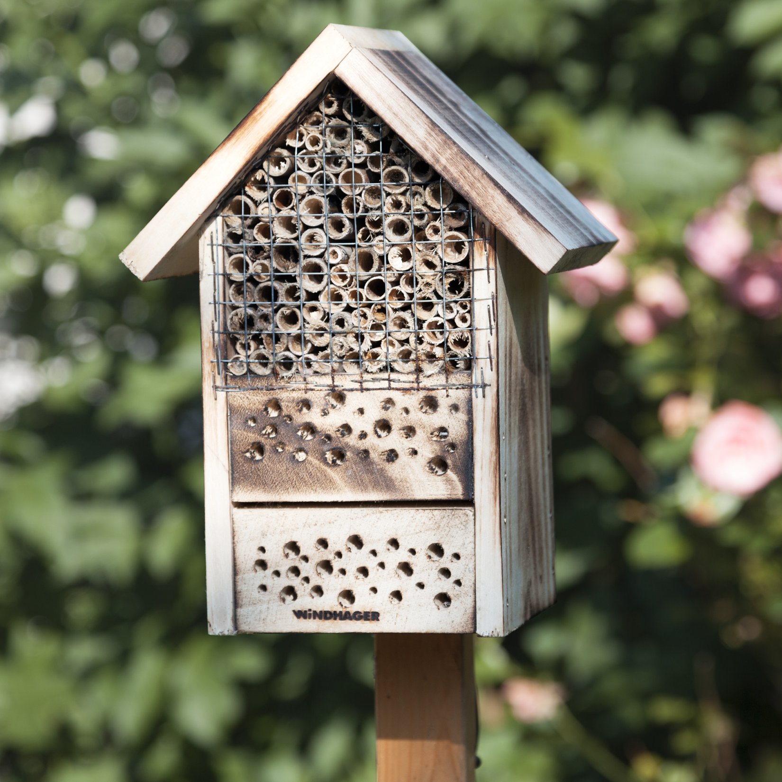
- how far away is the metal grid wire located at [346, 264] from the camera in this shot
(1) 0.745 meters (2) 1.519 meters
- (1)
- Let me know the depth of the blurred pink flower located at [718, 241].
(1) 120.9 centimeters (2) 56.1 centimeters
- (1)
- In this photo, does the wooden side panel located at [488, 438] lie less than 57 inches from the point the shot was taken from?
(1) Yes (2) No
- (1)
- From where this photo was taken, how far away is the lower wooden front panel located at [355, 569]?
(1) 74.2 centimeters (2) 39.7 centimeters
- (1)
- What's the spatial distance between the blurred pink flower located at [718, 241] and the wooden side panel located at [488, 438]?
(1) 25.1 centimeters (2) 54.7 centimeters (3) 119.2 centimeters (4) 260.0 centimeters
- (2)
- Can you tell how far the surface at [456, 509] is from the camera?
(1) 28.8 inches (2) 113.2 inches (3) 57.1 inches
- (1)
